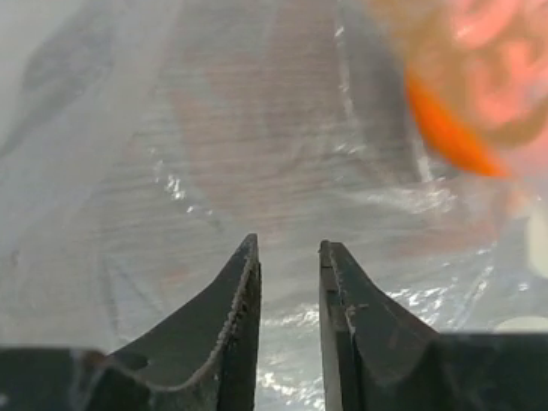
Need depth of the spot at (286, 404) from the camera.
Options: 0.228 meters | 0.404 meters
0.228 meters
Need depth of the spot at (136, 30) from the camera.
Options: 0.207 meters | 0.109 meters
0.207 meters
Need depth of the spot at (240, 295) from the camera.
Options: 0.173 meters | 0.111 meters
0.111 meters
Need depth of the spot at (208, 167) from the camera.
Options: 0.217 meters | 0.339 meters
0.217 meters
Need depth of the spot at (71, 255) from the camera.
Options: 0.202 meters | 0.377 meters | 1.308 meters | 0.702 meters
0.202 meters
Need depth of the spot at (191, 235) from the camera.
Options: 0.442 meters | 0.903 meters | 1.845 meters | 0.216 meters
0.216 meters
